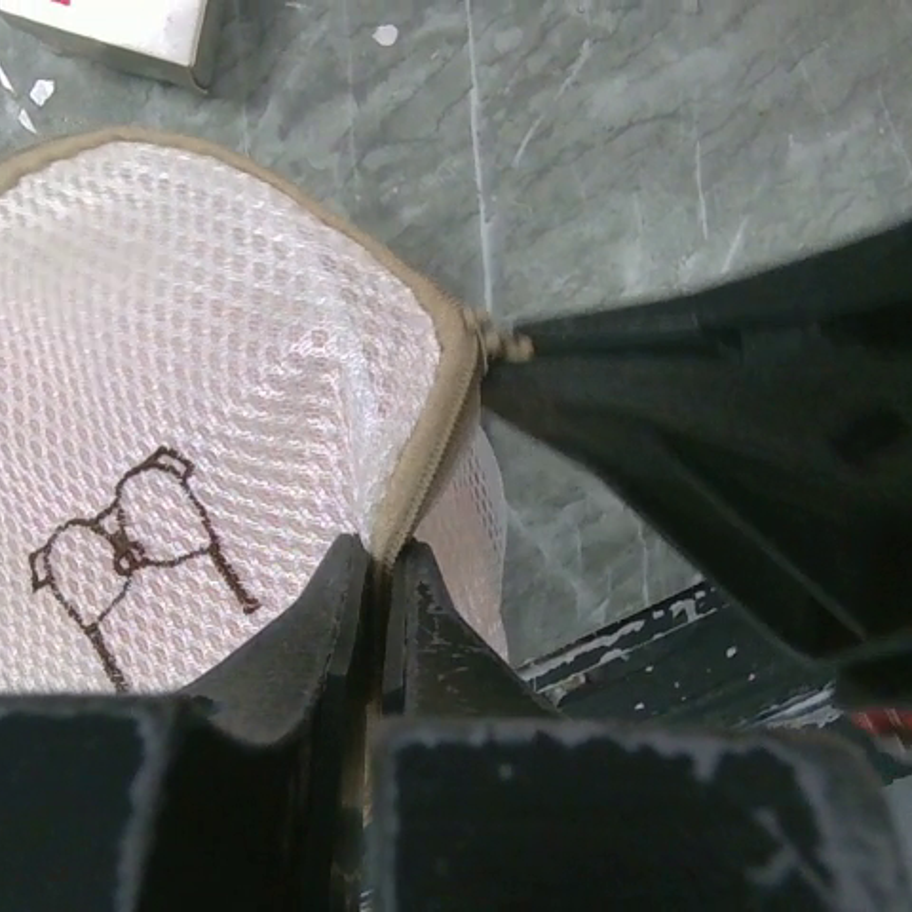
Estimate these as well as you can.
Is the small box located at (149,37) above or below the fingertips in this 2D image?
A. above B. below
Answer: A.
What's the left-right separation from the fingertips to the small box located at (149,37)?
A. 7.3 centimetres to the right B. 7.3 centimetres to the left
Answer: B.
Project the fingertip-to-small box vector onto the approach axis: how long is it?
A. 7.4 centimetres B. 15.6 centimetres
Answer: B.
